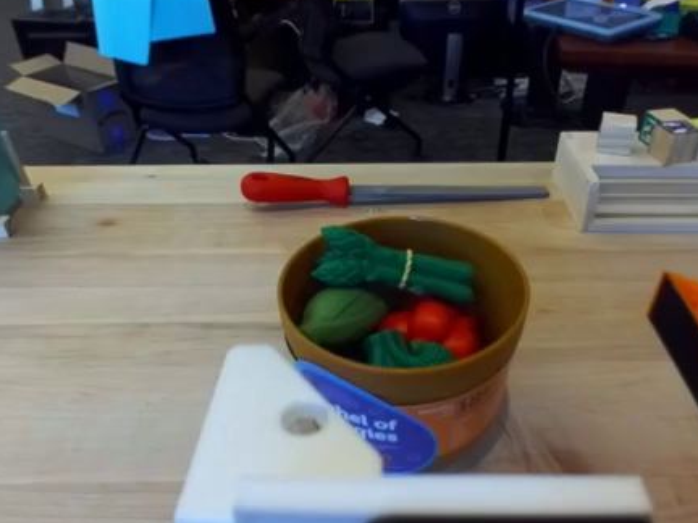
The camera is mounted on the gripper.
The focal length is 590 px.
Prompt: From the camera, how far is pixel (x=685, y=4)? (Unit: cm)
Response: 151.1 cm or so.

Prompt: Identify the one closer to the camera: pixel (x=218, y=181) or pixel (x=648, y=476).
Response: pixel (x=648, y=476)

Prompt: Pixel (x=685, y=4) to pixel (x=679, y=70), how far? (Unit: cm)
Response: approx 31.2 cm

Prompt: Give me the depth of pixel (x=178, y=152). (Unit: cm)
Response: Maybe 271.5 cm.

Prompt: Length of the straight line joining pixel (x=218, y=181) and pixel (x=62, y=330)? (Unit: cm)
Response: Around 24.5 cm.

Prompt: Of pixel (x=0, y=294) and pixel (x=679, y=70), which one is farther from the camera?
Response: Probably pixel (x=679, y=70).

